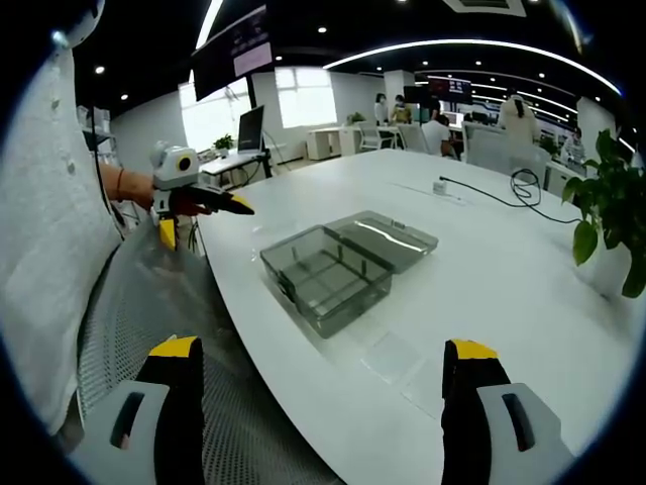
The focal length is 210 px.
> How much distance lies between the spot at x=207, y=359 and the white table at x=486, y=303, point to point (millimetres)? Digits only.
354
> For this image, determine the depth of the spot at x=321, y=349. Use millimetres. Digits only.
221
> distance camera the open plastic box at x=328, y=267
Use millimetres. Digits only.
340
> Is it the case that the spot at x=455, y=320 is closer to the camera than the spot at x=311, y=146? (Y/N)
Y
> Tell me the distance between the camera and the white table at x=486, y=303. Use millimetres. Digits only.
225
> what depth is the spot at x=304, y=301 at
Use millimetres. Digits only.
224
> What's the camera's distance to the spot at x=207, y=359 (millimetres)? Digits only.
180
